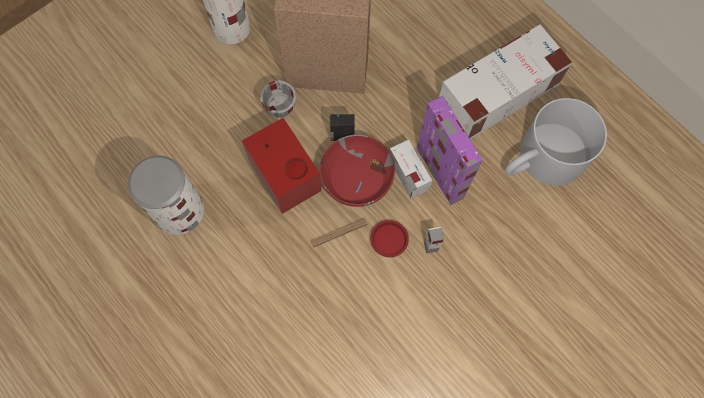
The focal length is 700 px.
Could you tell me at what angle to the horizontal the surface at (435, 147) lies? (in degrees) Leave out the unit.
90

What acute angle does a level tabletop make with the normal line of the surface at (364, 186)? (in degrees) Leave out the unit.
90

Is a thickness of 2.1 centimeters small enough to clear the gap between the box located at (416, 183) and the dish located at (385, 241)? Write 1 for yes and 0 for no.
1

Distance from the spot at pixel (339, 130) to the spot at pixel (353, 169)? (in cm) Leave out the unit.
5.6

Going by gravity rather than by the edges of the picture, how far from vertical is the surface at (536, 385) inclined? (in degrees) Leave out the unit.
90

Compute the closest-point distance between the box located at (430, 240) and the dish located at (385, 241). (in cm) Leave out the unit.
2.0

